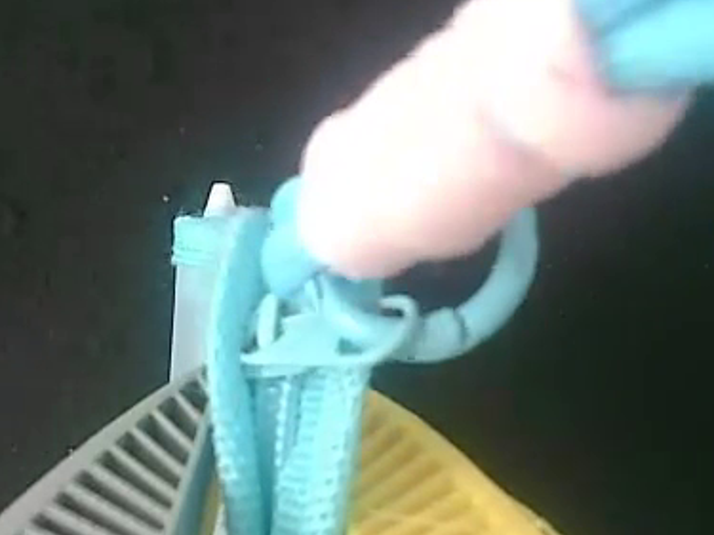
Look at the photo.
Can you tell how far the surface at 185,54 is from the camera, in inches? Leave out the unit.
11.0
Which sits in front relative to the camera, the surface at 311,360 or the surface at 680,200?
surface at 311,360
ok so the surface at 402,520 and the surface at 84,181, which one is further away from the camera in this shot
surface at 84,181
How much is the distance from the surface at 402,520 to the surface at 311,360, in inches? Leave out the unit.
0.9
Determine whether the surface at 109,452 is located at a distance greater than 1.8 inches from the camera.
Yep.
